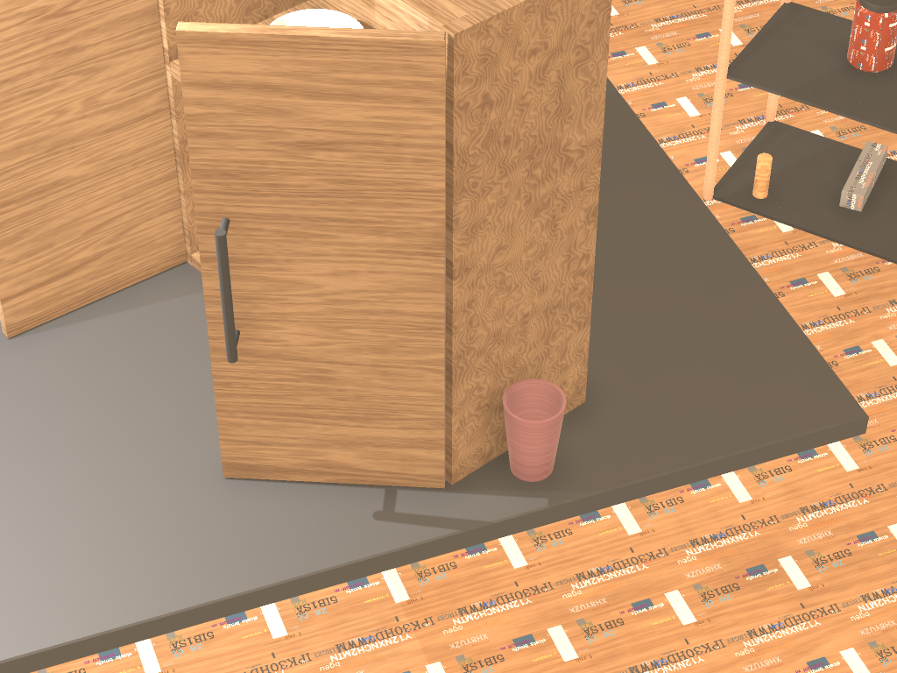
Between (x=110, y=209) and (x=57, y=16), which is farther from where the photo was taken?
(x=110, y=209)

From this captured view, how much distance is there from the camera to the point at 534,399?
2.13 m

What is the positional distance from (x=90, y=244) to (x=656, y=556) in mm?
1207

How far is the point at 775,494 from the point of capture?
10.629 feet

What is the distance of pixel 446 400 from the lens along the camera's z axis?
2.06 meters

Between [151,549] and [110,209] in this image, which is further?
[110,209]

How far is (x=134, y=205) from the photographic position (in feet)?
7.58

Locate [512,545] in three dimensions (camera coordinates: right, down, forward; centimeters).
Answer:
(10.1, 33.2, 315.6)

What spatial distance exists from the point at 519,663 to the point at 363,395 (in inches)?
41.17

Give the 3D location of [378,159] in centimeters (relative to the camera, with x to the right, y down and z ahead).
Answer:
(-6.5, -16.4, 184.2)

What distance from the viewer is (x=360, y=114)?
1.81 meters

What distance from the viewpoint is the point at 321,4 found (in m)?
2.29

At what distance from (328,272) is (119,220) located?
46.3 cm

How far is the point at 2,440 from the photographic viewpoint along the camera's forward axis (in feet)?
7.18

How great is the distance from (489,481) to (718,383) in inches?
12.02

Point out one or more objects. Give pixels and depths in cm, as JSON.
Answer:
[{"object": "cup", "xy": [533, 427], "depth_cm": 207.5}]

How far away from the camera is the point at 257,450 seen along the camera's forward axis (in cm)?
211.3

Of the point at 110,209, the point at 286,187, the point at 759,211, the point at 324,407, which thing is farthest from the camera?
the point at 759,211
